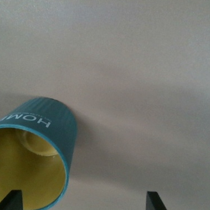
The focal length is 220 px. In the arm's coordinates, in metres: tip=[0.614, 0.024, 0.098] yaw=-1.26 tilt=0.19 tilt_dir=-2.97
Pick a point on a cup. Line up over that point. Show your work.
Cup: at (27, 151)
Spot straight below the gripper: (92, 142)
Error right in the picture ≈ -0.078 m
Error up in the picture ≈ -0.008 m
Picture right, in the arm's axes = (cos(yaw), sin(yaw)) = (cos(-1.26), sin(-1.26)) = (0.306, -0.952)
Picture up, in the arm's axes = (-sin(yaw), cos(yaw)) = (0.952, 0.306)
Move = error right × picture right + error up × picture up = -0.078 × (0.306, -0.952) + (-0.008) × (0.952, 0.306) = (-0.031, 0.072) m
Goal = tip + move = (0.614, 0.024) + (-0.031, 0.072) = (0.583, 0.096) m
Distance to move = √((-0.031)² + 0.072²) = 0.078 m
Already lined up (within 0.02 m)? 0.078 ≥ 0.02, so no
